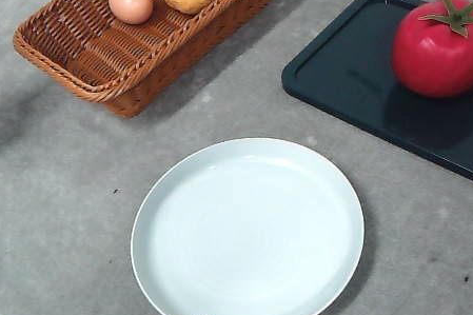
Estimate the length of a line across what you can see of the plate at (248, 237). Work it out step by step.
True span ≈ 18.5 cm
Edge pixels: (141, 203), (356, 270)
Apparent span = sqrt((356 - 141)^2 + (270 - 203)^2) = 225 px
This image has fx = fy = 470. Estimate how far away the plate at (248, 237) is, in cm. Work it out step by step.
Distance = focal length * true span / apparent span = 470 * 18.5 / 225 = 38.6 cm
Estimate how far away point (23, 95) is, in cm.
57.6
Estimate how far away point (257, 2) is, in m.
0.523
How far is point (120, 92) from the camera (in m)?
0.446
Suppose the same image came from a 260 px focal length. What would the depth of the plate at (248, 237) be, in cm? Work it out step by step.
Distance = focal length * true span / apparent span = 260 * 18.5 / 225 = 21.4 cm
